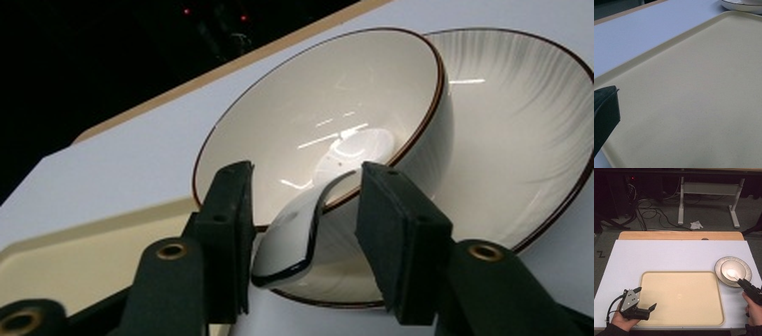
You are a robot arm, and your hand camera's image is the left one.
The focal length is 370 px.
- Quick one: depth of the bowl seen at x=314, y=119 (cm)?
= 20.0
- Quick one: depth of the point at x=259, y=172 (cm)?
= 19.0
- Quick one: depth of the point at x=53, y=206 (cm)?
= 44.4
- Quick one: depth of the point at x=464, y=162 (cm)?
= 18.3
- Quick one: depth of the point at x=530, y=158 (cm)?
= 16.2
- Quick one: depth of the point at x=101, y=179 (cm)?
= 43.1
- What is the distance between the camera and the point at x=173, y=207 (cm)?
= 28.3
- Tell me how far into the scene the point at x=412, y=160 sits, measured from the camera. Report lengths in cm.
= 11.1
